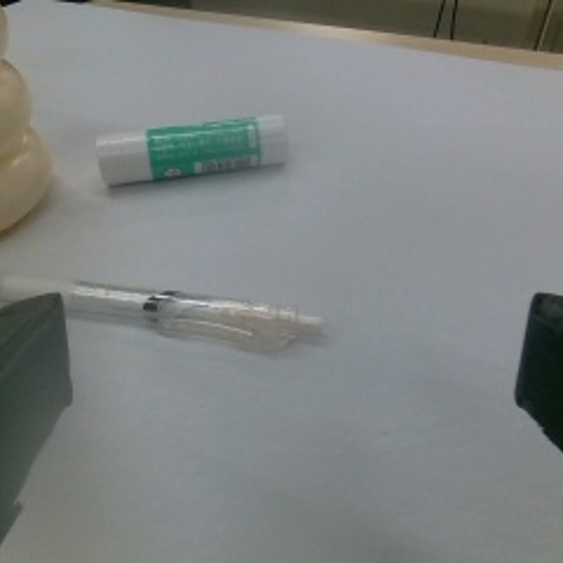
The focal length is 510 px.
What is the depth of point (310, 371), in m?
0.17
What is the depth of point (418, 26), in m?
1.36
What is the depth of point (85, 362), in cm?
17.8
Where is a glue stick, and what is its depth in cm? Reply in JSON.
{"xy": [165, 153], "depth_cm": 25.4}
